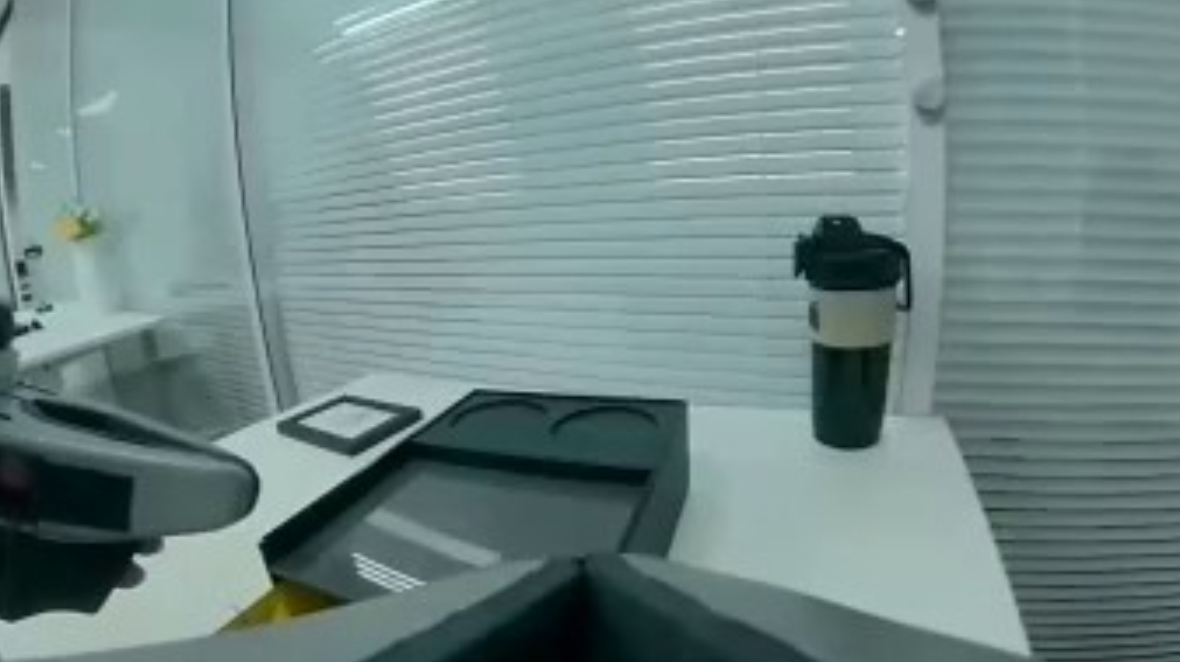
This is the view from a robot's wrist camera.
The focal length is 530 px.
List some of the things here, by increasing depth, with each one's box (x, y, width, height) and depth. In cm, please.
- yellow object: [221, 581, 115, 49]; 24.8 cm
- black tray: [259, 389, 431, 213]; 35.6 cm
- black tumbler: [795, 217, 119, 231]; 41.7 cm

